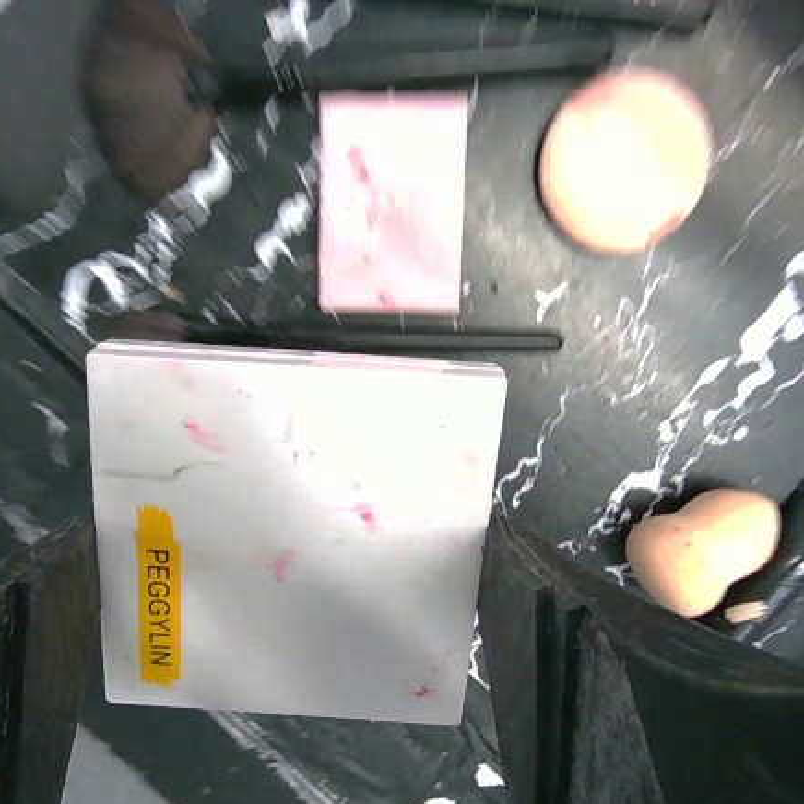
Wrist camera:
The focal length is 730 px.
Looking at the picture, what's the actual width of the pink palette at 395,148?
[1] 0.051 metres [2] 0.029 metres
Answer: [1]
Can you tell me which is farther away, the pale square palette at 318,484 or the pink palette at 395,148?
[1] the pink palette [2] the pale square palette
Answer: [1]
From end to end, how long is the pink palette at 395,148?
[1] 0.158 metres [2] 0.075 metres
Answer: [2]
